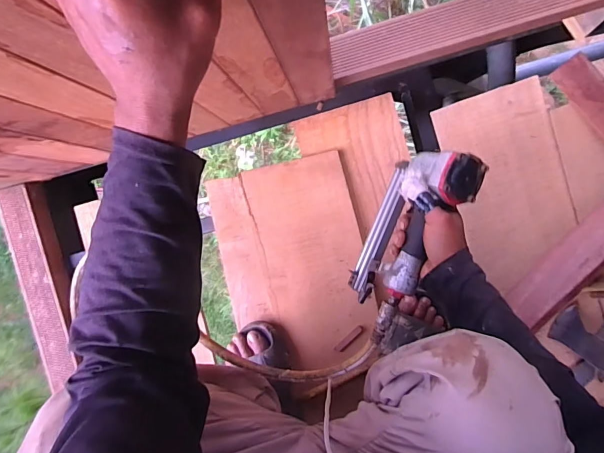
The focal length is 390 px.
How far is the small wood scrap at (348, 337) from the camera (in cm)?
71.8
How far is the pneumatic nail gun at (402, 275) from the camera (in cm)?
53.5
